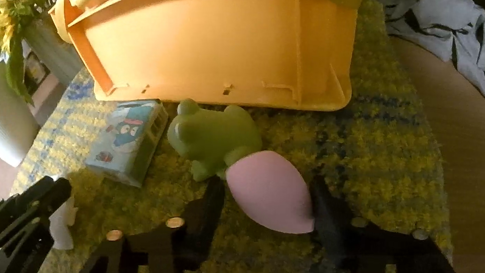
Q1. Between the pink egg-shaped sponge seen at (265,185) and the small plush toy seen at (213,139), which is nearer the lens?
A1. The pink egg-shaped sponge

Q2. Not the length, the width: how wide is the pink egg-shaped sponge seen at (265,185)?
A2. 3.4 cm

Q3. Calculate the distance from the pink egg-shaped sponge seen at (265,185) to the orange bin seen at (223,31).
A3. 10.2 cm

